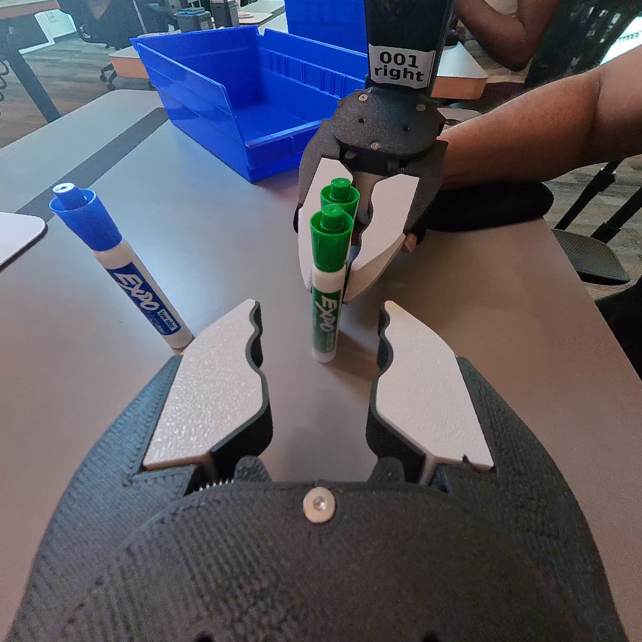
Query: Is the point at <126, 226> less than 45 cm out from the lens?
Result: yes
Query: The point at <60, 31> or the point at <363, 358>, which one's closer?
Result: the point at <363, 358>
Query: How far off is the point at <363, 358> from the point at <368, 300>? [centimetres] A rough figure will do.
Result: approx. 6 cm
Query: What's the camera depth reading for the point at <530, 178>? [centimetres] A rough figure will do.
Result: approx. 31 cm
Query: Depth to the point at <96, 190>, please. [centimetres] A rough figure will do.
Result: approx. 34 cm
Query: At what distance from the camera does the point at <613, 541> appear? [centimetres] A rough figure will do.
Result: approx. 14 cm
